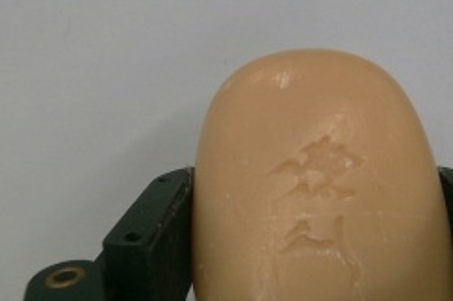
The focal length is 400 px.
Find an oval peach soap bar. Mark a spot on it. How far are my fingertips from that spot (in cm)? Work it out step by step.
Where the fingertips would meet: at (307, 199), depth ≈ 11.4 cm
Oval peach soap bar: at (325, 279), depth ≈ 7.3 cm
Ahead = object depth - fingertip depth = 7.3 - 11.4 = -4.1 cm
Right of the fingertips ≈ 0.0 cm
Down from the fingertips ≈ 1.2 cm
Straight-line distance = √(ahead² + right² + down²) = √((-4.1)² + 0.0² + 1.2²) = 4.3 cm
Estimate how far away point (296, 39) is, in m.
0.191
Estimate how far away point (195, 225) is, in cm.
8.6
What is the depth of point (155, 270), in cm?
6.9
